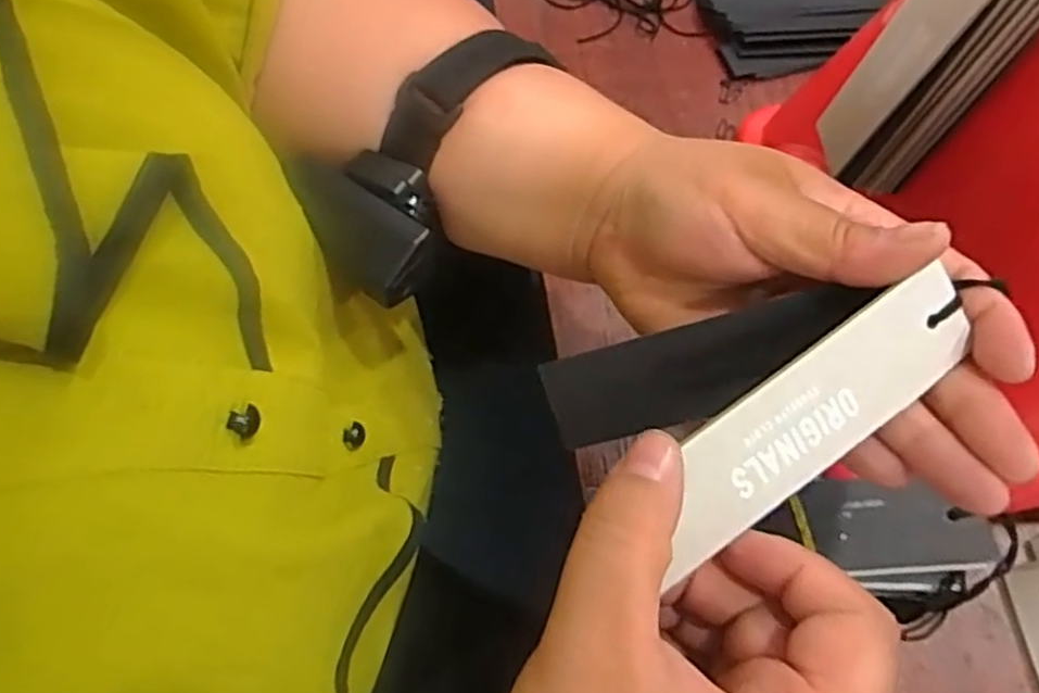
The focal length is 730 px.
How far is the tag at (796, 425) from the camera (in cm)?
20.6
